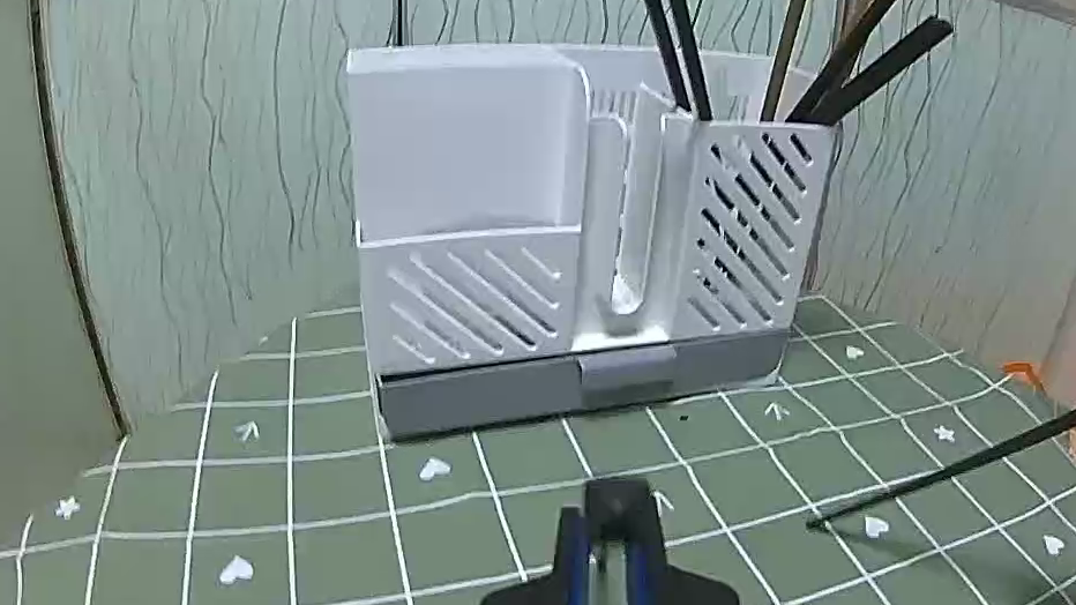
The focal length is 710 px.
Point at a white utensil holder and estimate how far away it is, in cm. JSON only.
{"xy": [539, 200], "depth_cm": 32.8}
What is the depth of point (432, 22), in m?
0.63
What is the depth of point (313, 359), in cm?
41.4
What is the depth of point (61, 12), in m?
0.55
